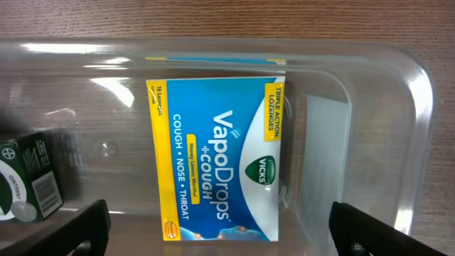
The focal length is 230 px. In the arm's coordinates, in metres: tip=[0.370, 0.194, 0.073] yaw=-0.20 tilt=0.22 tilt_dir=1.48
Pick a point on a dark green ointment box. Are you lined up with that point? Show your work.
Dark green ointment box: at (30, 198)
Spot straight below the gripper: (227, 167)
Offset right in the picture ≈ -0.142 m
Offset up in the picture ≈ -0.031 m
Picture right, in the arm's axes = (cos(yaw), sin(yaw)) = (cos(-0.20), sin(-0.20)) = (0.980, -0.199)
Picture up, in the arm's axes = (-sin(yaw), cos(yaw)) = (0.199, 0.980)
Move = offset right × picture right + offset up × picture up = -0.142 × (0.980, -0.199) + (-0.031) × (0.199, 0.980) = (-0.145, -0.002) m
Target = tip + move = (0.370, 0.194) + (-0.145, -0.002) = (0.225, 0.192) m
Distance to move = √((-0.145)² + (-0.002)²) = 0.145 m
Lined up (within 0.02 m)? 0.145 ≥ 0.02, so no
